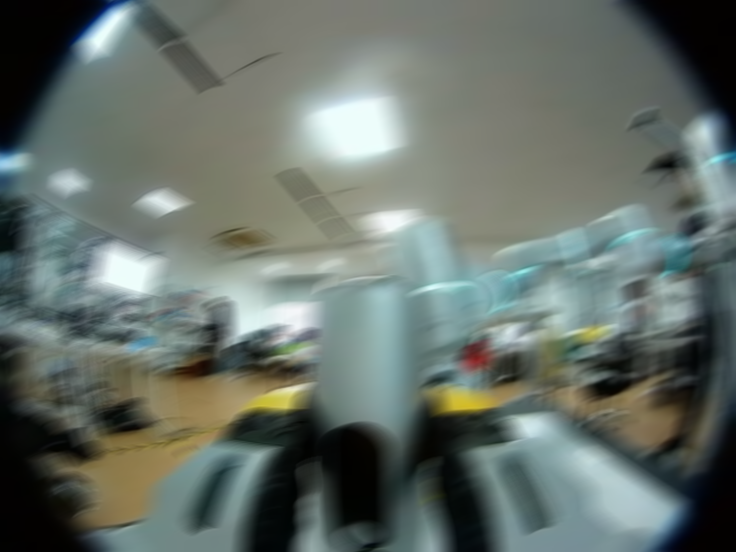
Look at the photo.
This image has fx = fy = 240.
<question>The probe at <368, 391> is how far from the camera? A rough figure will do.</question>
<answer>8cm</answer>
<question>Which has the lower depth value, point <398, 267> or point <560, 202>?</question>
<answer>point <398, 267></answer>
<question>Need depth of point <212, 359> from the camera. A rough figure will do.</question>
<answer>399cm</answer>
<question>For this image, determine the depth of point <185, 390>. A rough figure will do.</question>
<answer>241cm</answer>
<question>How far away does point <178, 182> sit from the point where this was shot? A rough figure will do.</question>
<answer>206cm</answer>
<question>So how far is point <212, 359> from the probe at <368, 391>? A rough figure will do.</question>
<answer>532cm</answer>
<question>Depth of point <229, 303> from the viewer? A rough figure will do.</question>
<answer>481cm</answer>
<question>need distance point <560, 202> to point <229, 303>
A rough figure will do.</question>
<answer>645cm</answer>
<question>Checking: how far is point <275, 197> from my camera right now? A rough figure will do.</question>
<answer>274cm</answer>
